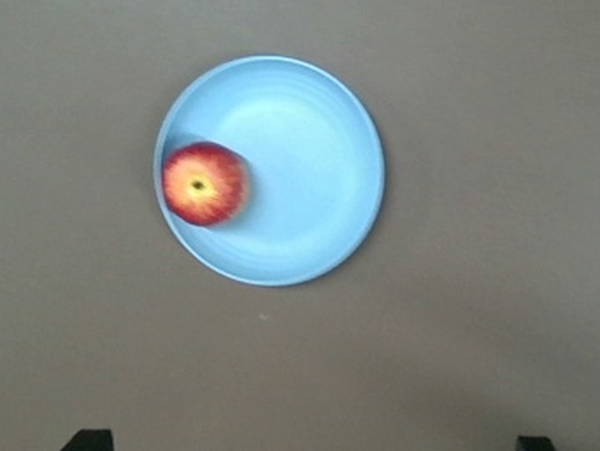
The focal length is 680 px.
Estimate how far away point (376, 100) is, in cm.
60.4
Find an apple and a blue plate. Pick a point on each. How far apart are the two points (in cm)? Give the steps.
Apple: pixel (202, 174), depth ≈ 55.6 cm
Blue plate: pixel (304, 132), depth ≈ 60.4 cm
Gap across the image ≈ 8.9 cm
Depth gap = 60.4 - 55.6 = 4.8 cm
Distance = sqrt(gap across the image^2 + depth gap^2) = sqrt(8.9^2 + 4.8^2) = 10.1 cm
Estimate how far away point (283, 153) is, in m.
0.607
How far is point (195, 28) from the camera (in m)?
0.606
